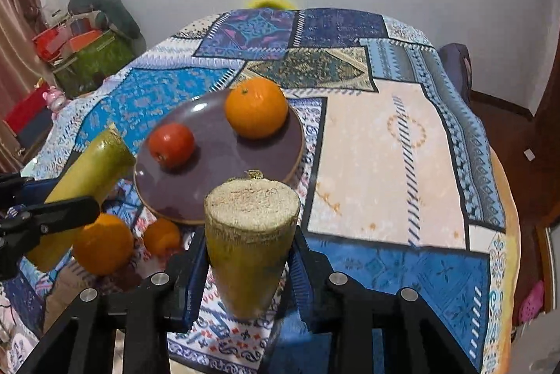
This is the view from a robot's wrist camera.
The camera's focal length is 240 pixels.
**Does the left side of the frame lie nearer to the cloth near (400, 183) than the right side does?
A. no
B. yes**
A

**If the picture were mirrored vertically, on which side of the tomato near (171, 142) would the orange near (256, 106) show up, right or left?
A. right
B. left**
A

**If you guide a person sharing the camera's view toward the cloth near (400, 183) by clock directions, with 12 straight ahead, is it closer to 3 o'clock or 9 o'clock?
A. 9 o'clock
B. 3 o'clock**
B

